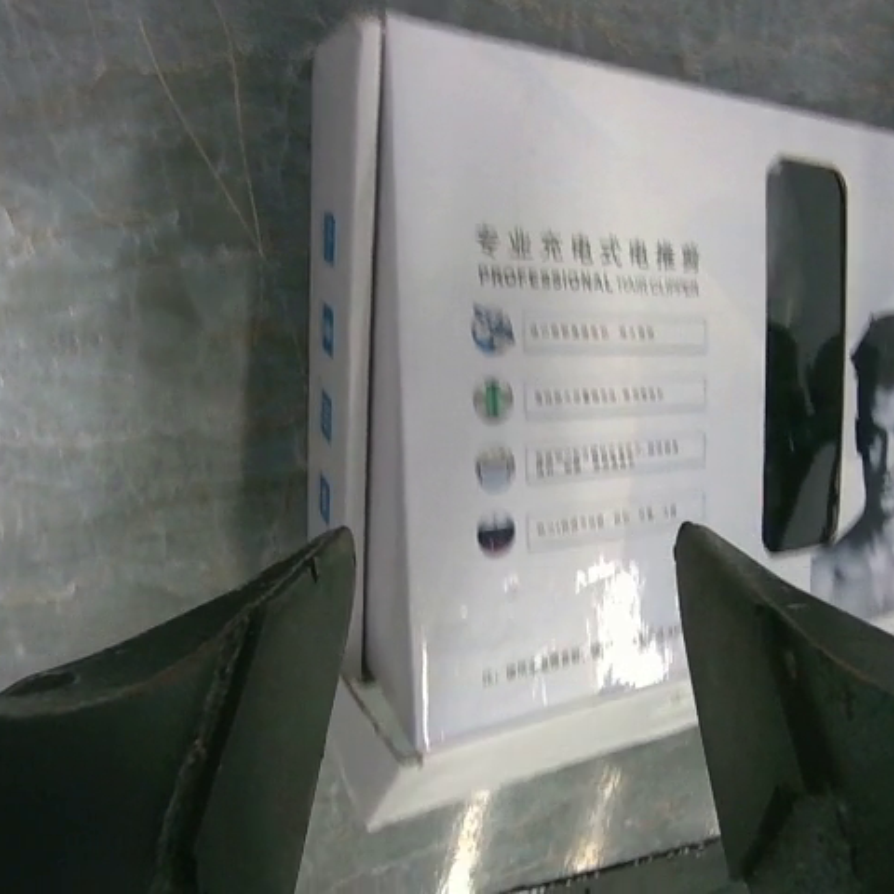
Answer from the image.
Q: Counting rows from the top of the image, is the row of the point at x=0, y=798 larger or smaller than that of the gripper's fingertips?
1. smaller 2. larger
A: 2
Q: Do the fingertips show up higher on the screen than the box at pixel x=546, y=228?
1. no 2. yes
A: 1
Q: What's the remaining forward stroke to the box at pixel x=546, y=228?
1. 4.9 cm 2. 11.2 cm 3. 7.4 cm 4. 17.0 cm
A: 2
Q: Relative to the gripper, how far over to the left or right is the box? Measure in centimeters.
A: Right by 0.9 cm
